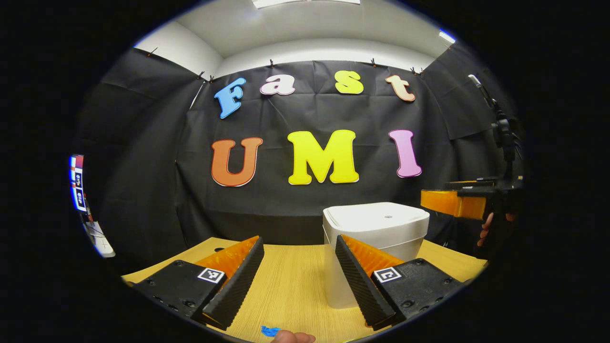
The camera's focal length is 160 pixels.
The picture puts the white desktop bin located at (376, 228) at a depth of 179 mm.
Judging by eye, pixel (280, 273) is 386 mm from the camera.
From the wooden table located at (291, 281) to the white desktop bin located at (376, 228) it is 343 mm.
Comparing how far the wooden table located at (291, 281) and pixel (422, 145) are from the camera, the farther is pixel (422, 145).
